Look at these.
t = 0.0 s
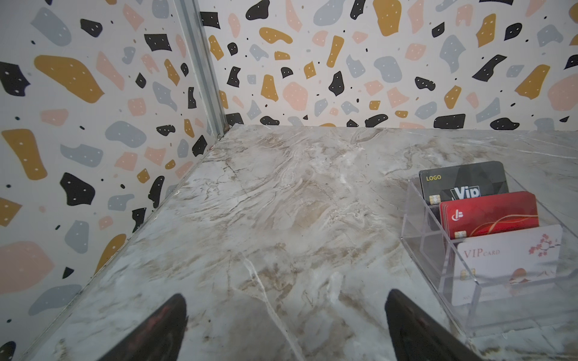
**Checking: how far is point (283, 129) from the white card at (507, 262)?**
0.400 meters.

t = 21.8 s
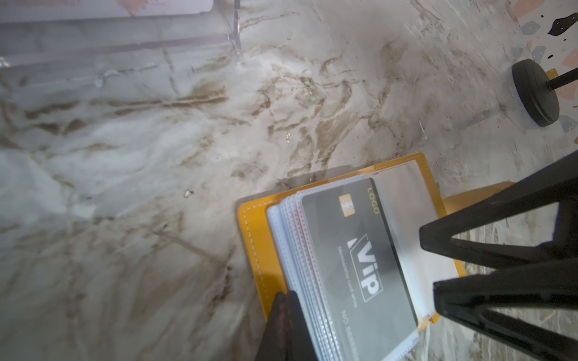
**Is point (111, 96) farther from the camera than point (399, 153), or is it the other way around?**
Point (399, 153).

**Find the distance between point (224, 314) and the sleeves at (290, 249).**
0.039 meters.

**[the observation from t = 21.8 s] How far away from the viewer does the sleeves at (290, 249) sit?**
0.100 meters.

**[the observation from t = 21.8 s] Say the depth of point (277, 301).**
0.086 meters.

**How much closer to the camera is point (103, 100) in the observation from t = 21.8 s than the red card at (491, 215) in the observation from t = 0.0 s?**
0.095 meters.

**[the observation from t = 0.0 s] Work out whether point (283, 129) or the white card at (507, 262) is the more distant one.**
Point (283, 129).

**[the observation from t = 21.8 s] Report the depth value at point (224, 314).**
0.090 meters.

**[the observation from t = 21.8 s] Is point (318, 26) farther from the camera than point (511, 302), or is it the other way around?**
Point (318, 26).

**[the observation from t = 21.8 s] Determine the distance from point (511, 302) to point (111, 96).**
0.177 meters.

